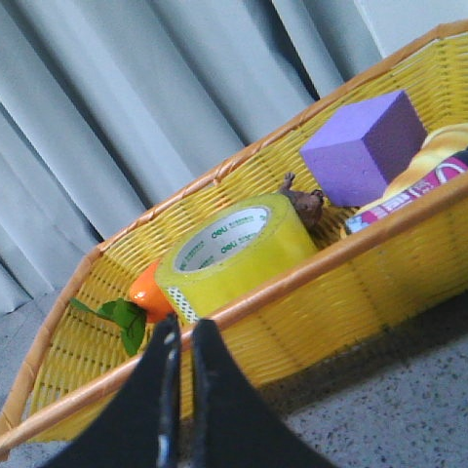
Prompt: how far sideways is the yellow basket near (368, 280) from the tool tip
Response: right by 82 millimetres

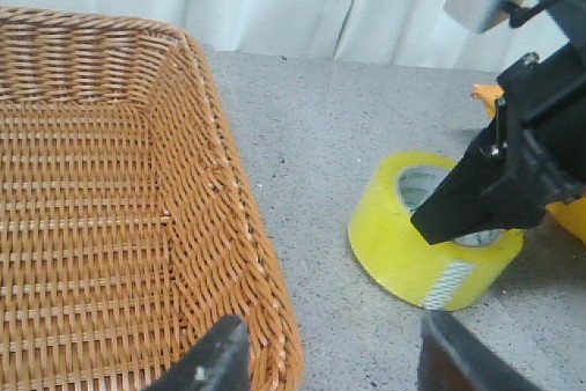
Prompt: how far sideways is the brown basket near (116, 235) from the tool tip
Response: left by 126 millimetres

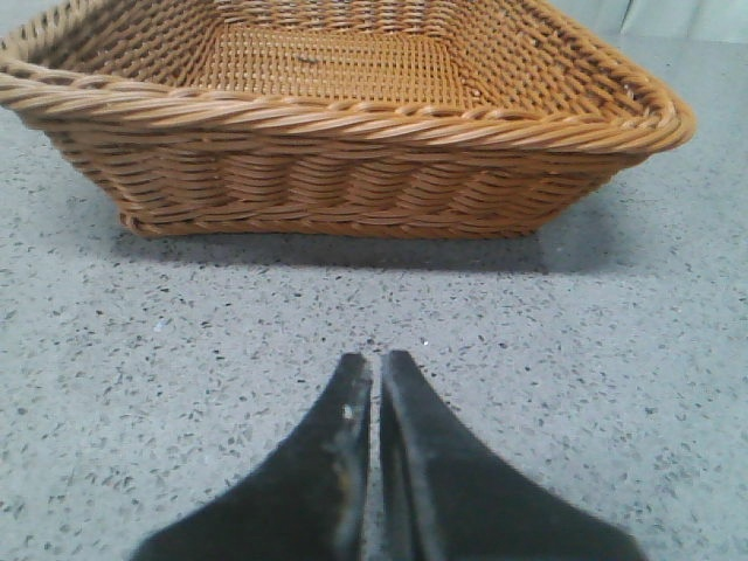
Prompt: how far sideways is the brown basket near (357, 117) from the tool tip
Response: left by 4 millimetres

